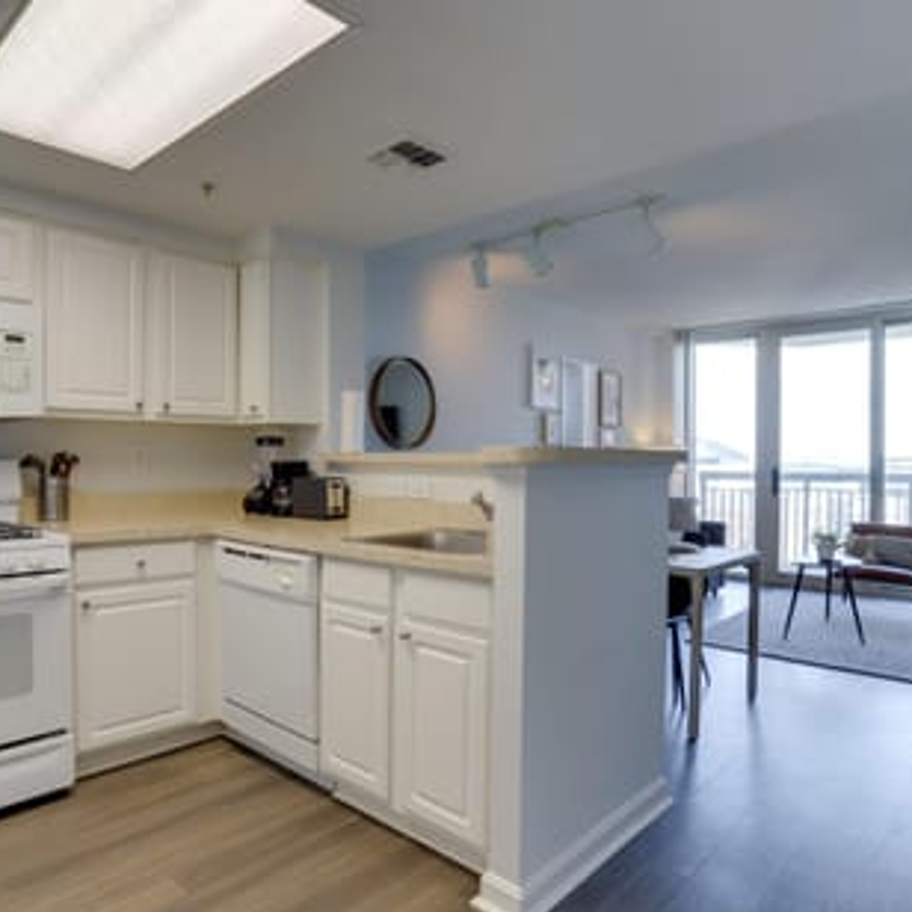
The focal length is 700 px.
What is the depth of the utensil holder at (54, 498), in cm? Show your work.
Opposite edges: (54, 474), (53, 523)
Physical size ≈ 20.1 cm
Size in pixels = √((54 - 53)² + (523 - 474)²) = 49 px
Distance from the camera = focal length · physical size / size in pixels = 700 · 20.1 / 49 = 287.1 cm
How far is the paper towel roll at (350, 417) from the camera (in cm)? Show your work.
Opposite edges: (352, 388), (352, 453)
Physical size ≈ 32.3 cm
Size in pixels = 453 - 388 = 65 px
Distance from the camera = focal length · physical size / size in pixels = 700 · 32.3 / 65 = 347.8 cm
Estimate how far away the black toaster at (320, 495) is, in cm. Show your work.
Opposite edges: (290, 495), (350, 495)
Physical size ≈ 27.0 cm
Size in pixels = 350 - 290 = 60 px
Distance from the camera = focal length · physical size / size in pixels = 700 · 27.0 / 60 = 315.0 cm
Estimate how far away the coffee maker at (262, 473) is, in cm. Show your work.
Opposite edges: (270, 433), (256, 513)
Physical size ≈ 40.3 cm
Size in pixels = √((270 - 256)² + (513 - 433)²) = 81 px
Distance from the camera = focal length · physical size / size in pixels = 700 · 40.3 / 81 = 348.3 cm
